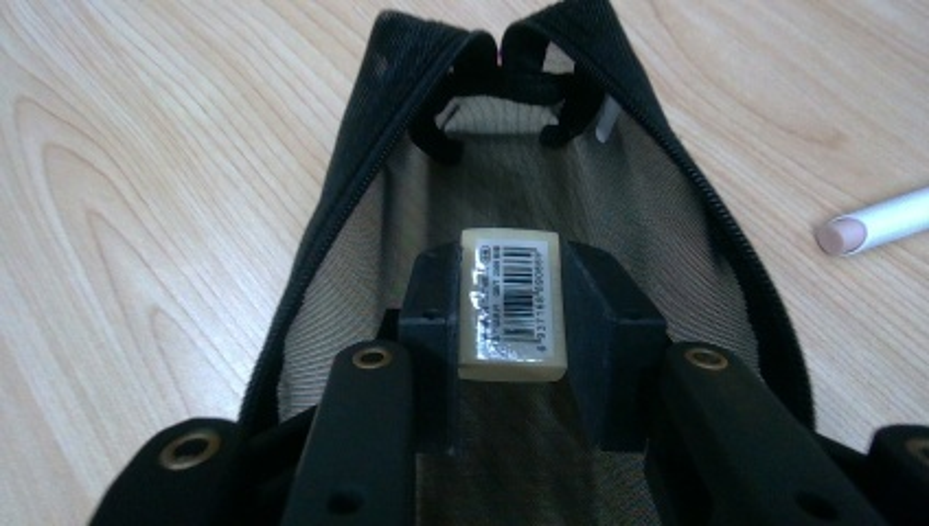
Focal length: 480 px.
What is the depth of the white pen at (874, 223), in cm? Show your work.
Actual size ≈ 1.2 cm
Edges: (869, 206), (882, 244)
Size in the image = √((882 − 869)² + (244 − 206)²) = 40 px
Depth = focal length × actual size / size in the image = 480 × 1.2 / 40 = 14.4 cm
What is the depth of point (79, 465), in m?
0.153
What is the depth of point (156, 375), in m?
0.160
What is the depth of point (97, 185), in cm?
18.3
